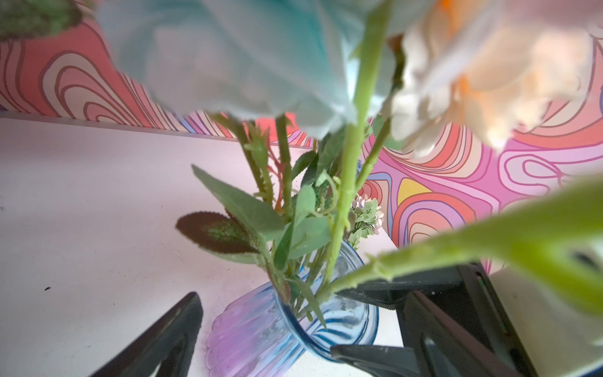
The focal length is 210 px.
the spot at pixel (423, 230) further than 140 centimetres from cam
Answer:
Nope
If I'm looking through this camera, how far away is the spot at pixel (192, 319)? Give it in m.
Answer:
0.089 metres
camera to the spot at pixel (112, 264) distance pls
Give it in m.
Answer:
0.281 metres
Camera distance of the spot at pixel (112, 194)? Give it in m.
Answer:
0.337 metres
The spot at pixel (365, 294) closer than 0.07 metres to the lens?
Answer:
Nope
